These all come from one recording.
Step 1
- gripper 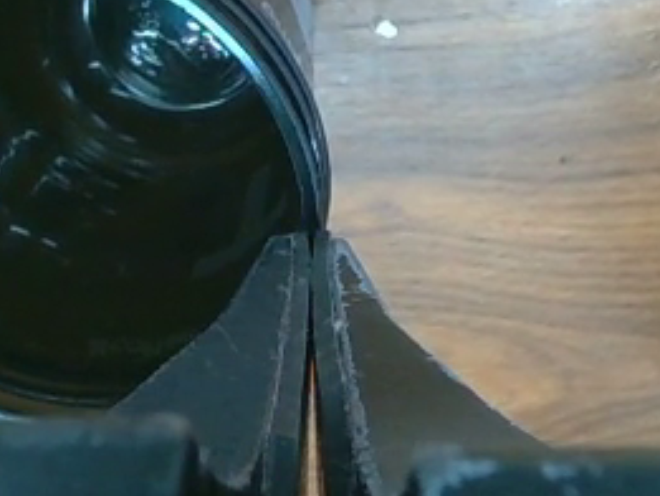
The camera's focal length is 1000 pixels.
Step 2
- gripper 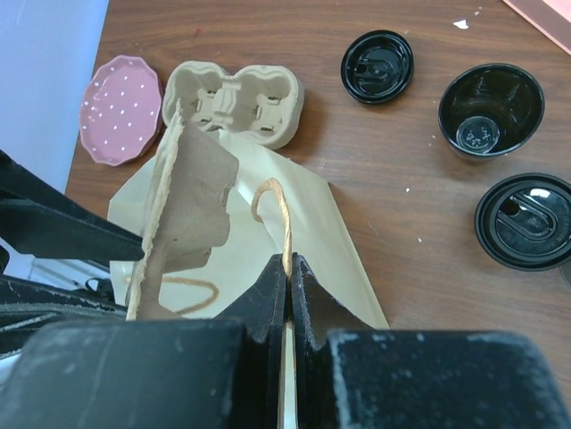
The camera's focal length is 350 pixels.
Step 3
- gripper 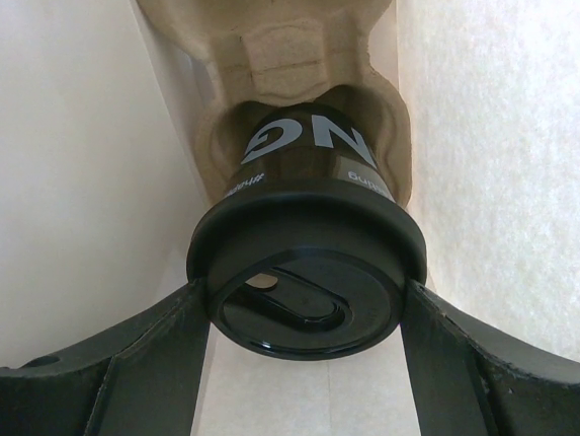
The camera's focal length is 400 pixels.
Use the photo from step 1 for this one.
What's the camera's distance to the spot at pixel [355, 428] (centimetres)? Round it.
8
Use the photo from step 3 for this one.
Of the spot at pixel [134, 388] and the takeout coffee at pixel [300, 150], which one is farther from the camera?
takeout coffee at pixel [300, 150]
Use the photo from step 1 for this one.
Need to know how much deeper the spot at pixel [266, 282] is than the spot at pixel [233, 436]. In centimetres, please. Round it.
4
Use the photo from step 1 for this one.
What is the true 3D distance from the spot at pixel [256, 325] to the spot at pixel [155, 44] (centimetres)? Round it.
12
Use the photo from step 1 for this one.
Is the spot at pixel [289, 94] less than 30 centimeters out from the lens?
Yes.
